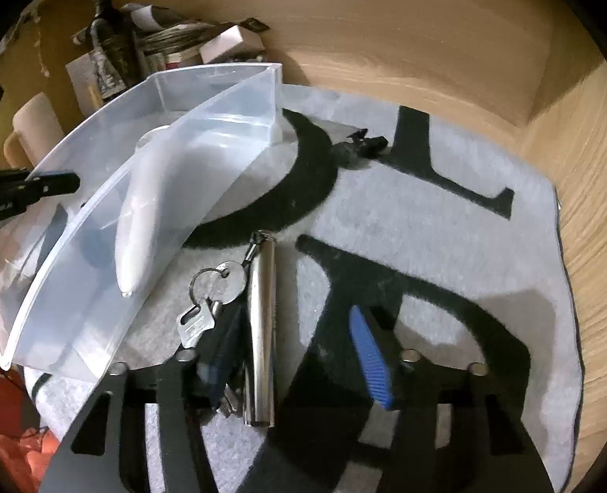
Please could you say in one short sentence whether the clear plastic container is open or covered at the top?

The clear plastic container is open at the top.

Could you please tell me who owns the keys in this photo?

Sorry, the photo can't show that.

is the grey mat located at x=440, y=233 further away than 200 millimetres from cam
Format: JSON

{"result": false}

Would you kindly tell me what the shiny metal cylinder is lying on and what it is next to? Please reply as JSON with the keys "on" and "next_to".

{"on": "grey mat with black lettering", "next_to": "keys"}

